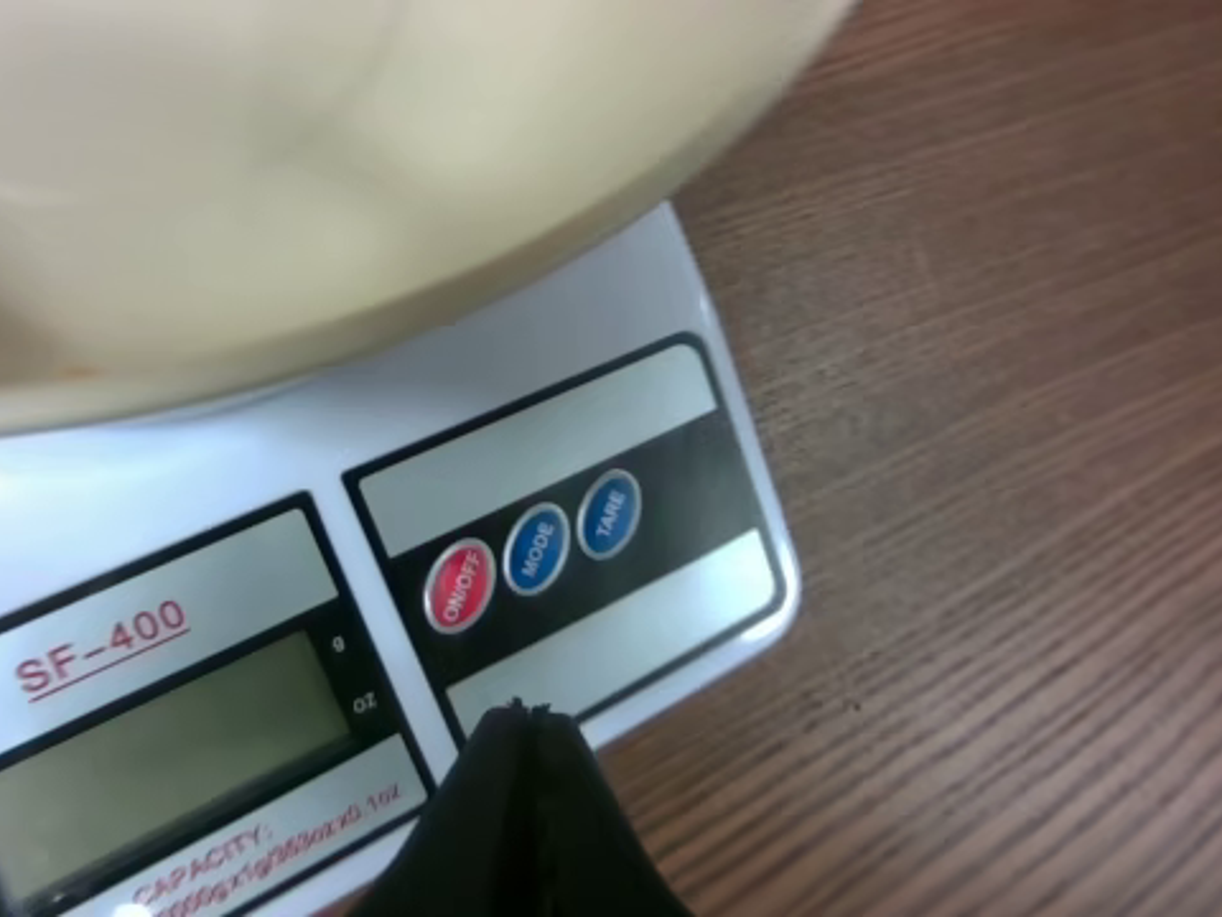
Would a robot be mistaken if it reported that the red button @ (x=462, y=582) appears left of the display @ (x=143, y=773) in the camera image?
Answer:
yes
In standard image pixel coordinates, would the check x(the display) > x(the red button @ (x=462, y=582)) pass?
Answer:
no
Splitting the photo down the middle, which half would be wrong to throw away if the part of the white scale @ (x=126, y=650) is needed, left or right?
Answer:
left
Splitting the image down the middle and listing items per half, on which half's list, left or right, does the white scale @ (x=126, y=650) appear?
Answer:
left
